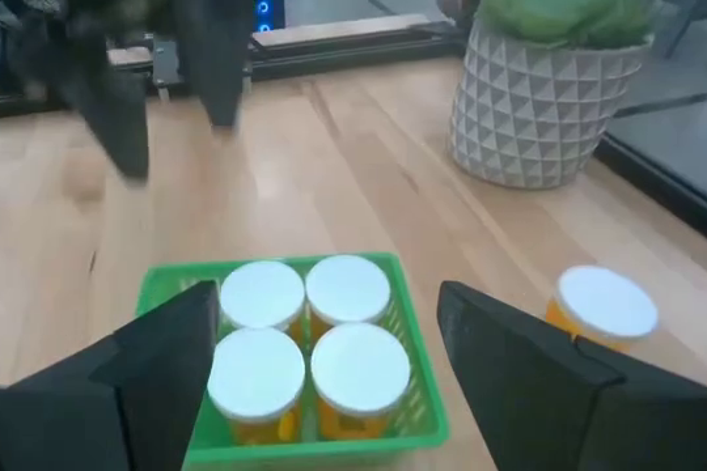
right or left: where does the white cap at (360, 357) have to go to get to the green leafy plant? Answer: right
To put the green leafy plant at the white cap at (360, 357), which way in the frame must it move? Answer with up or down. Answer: down
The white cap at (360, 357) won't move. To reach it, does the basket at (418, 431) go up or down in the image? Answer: up
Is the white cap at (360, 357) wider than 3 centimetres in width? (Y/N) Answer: Y
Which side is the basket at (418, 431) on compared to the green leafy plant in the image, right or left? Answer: left
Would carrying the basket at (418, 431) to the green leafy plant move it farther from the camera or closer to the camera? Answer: farther
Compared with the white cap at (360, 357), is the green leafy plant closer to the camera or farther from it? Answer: farther
